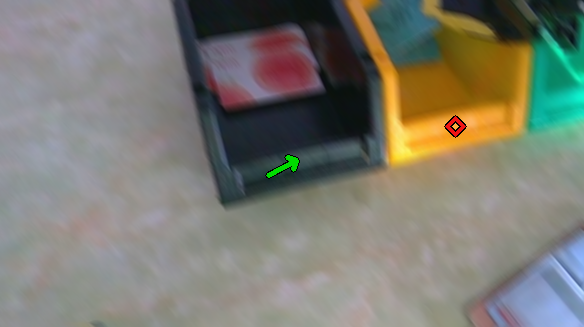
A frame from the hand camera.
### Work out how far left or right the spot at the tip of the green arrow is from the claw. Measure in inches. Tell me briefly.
Close to 0.8 inches left.

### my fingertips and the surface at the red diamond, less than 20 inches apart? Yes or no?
yes

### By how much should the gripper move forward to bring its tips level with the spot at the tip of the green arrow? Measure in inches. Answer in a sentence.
That'd be 7.6 inches.

